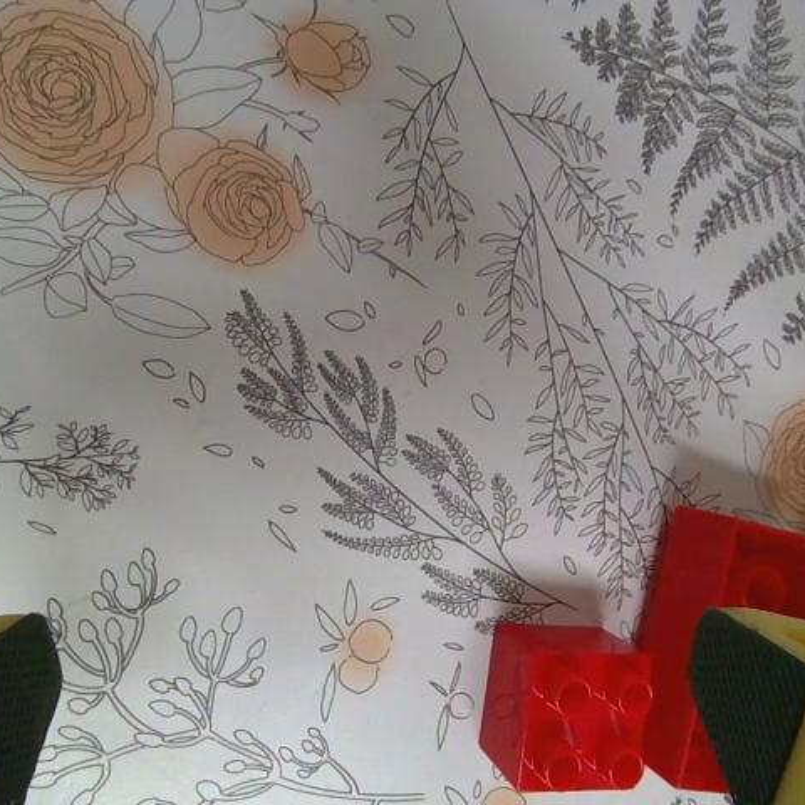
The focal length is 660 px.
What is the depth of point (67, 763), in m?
0.136
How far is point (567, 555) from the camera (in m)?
0.166
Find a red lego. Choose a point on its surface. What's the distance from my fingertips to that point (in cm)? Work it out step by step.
Where the fingertips would meet: pixel (372, 642), depth ≈ 9.4 cm
Red lego: pixel (567, 700), depth ≈ 14.4 cm
Ahead = object depth - fingertip depth = 14.4 - 9.4 = 5.0 cm
Right of the fingertips ≈ 4.5 cm
Down from the fingertips ≈ 3.2 cm
Total distance = √(ahead² + right² + down²) = √(5.0² + 4.5² + 3.2²) = 7.4 cm
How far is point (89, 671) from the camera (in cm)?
13.7
